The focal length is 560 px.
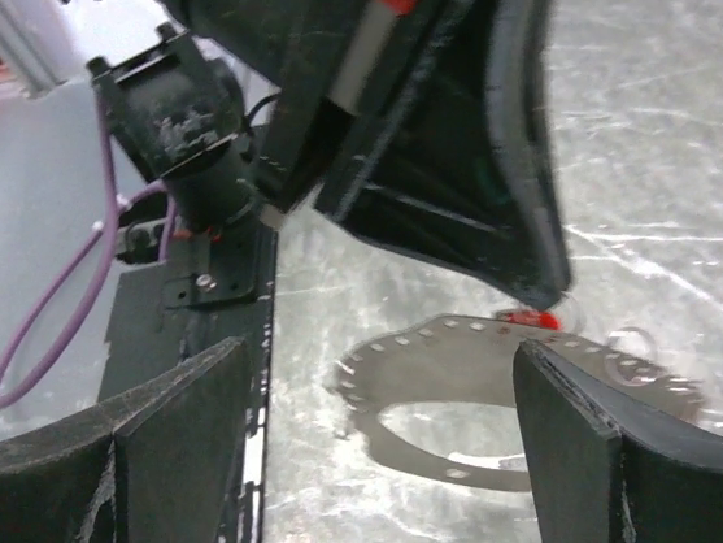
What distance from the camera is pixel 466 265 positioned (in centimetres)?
18.2

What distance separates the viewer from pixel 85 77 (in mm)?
677

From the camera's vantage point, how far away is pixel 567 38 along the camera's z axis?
0.544m

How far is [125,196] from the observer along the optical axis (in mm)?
525

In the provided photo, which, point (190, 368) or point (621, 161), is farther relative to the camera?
point (621, 161)

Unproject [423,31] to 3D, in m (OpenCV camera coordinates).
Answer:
(0.013, -0.049, 0.116)

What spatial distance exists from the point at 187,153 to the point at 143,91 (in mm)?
48

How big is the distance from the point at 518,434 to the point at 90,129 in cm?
53.0

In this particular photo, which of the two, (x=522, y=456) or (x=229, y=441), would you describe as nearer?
(x=229, y=441)

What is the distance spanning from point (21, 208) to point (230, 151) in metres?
0.253

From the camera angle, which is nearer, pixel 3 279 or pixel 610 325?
pixel 610 325

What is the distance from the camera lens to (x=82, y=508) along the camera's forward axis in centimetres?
7.4

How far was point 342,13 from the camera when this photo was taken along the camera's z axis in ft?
0.365

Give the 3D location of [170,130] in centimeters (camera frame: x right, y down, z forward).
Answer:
(-12.0, -8.9, 36.8)

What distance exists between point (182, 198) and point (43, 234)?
0.550ft

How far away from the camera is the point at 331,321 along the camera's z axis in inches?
15.58

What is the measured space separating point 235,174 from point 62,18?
145 mm

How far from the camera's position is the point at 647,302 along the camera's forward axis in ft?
1.152

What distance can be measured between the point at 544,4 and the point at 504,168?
0.132 feet

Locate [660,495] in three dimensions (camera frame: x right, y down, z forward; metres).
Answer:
(0.035, 0.026, 0.063)

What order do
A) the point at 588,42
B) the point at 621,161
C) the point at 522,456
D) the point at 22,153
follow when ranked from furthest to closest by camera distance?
the point at 22,153
the point at 588,42
the point at 621,161
the point at 522,456

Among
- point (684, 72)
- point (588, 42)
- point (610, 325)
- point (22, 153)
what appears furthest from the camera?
point (22, 153)

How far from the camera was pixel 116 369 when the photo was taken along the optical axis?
403 millimetres
